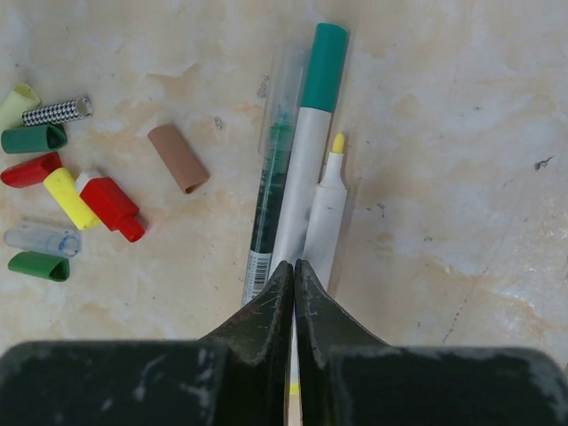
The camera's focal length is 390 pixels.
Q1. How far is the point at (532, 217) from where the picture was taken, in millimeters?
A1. 132 millimeters.

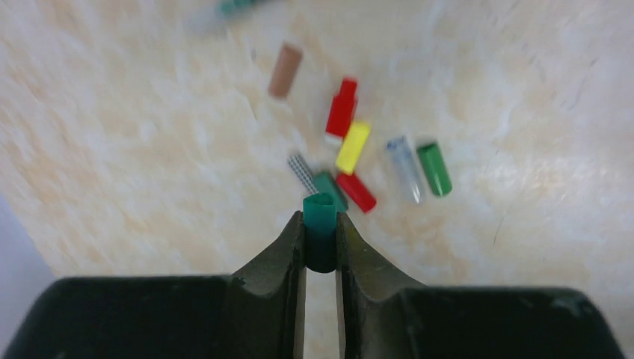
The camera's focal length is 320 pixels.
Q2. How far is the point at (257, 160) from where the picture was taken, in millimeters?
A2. 236 millimeters.

